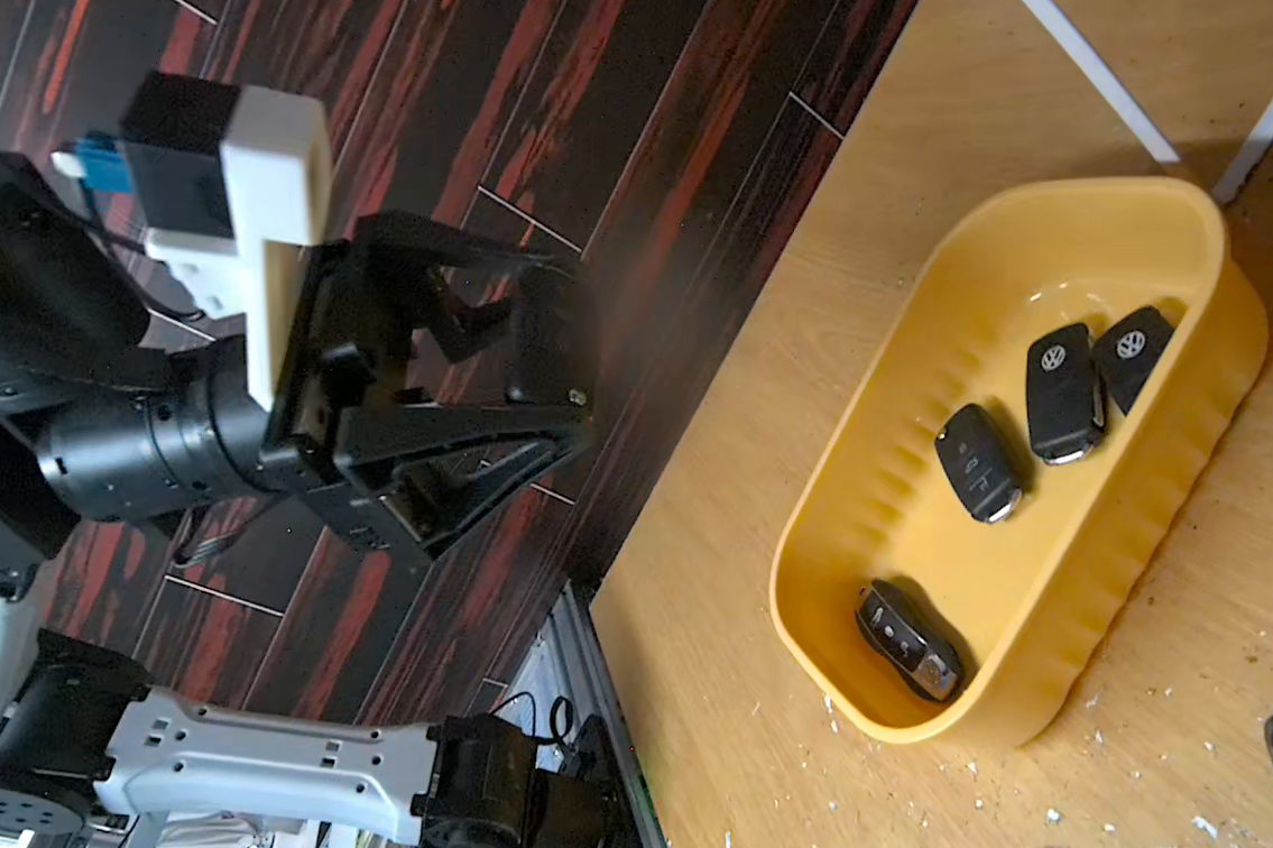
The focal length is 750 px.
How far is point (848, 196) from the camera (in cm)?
64.9
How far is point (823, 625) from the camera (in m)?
0.41
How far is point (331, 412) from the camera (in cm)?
25.5
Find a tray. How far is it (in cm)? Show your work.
Position in the image: (1061, 254)
Edges: (872, 367), (1161, 535)
Apparent span = √((1161 - 872)² + (535 - 367)²) = 334 px
Physical span ≈ 16.3 cm
Depth = focal length · physical span / apparent span = 750 · 16.3 / 334 = 36.6 cm
